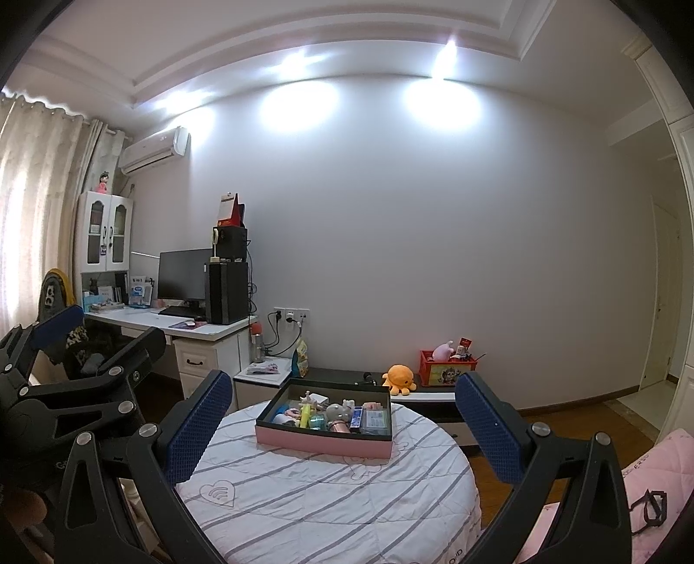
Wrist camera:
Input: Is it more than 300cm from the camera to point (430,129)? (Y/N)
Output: N
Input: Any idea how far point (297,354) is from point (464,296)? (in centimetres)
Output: 108cm
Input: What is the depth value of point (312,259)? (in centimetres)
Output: 166cm
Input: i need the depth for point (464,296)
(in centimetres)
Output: 156cm
